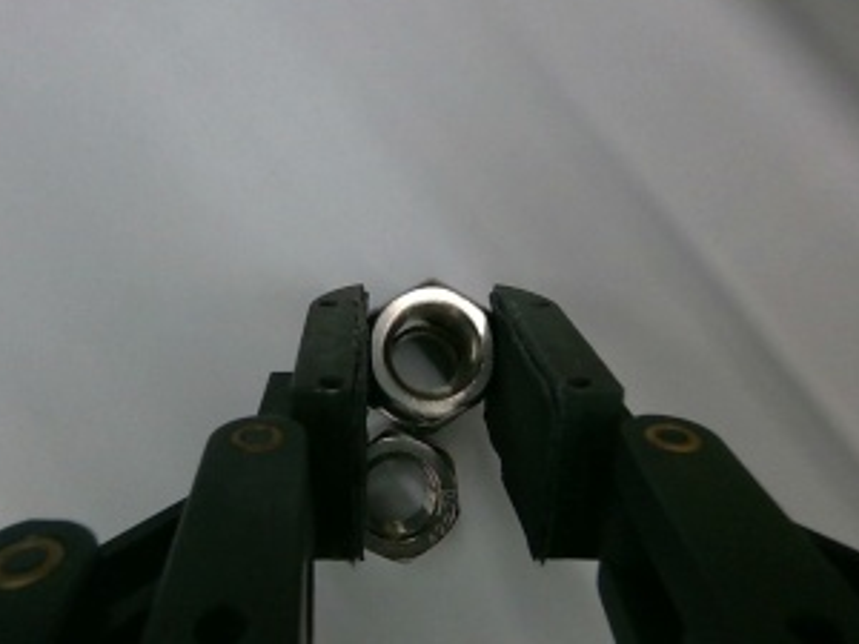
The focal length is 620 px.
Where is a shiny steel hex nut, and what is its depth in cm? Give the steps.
Location: (430, 316)
Edges: (432, 287), (432, 430)
Size in the image = 430 - 287 = 143 px
Physical size ~ 2.2 cm
Depth = focal length * physical size / size in the image = 620 * 2.2 / 143 = 9.5 cm
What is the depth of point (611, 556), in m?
0.073
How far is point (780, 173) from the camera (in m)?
0.129
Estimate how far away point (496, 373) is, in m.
0.094
